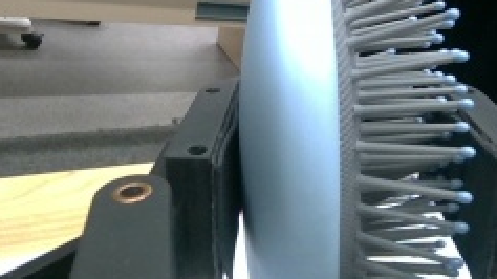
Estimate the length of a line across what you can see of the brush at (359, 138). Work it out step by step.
Physical size ~ 4.2 cm
Endpoints: (242, 138), (458, 138)
Size in pixels = 458 - 242 = 216 px
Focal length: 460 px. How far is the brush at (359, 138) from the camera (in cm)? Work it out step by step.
Distance = focal length * physical size / size in pixels = 460 * 4.2 / 216 = 8.9 cm
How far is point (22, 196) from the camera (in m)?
0.332
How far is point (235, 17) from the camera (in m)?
1.476
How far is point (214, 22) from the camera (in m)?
1.455
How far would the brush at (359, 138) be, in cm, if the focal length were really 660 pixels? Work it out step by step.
Distance = focal length * physical size / size in pixels = 660 * 4.2 / 216 = 12.8 cm
